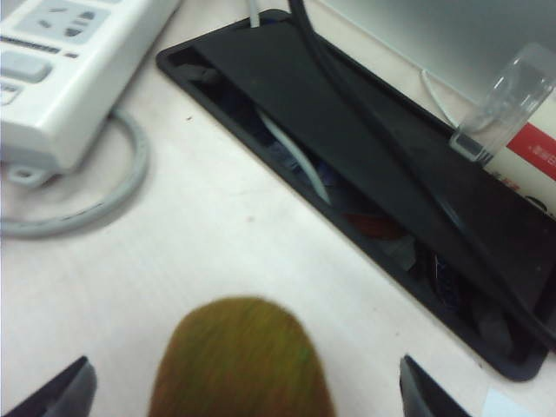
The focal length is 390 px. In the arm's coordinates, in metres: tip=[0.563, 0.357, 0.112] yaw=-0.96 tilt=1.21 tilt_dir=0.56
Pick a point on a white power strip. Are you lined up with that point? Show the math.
White power strip: pixel (72, 52)
Where the gripper would land if lowered straight down: (239, 391)
Gap right in the image ≈ -0.091 m
Gap up in the image ≈ 0.139 m
Image right, in the arm's axes = (cos(yaw), sin(yaw)) = (cos(-0.96), sin(-0.96)) = (0.574, -0.819)
Image up, in the arm's axes = (-sin(yaw), cos(yaw)) = (0.819, 0.574)
Move = gap right × image right + gap up × image up = -0.091 × (0.574, -0.819) + 0.139 × (0.819, 0.574) = (0.062, 0.154) m
Goal = tip + move = (0.563, 0.357) + (0.062, 0.154) = (0.625, 0.511) m
Length of the move = √(0.062² + 0.154²) = 0.166 m
Lined up (within 0.02 m)? 0.166 ≥ 0.02, so no
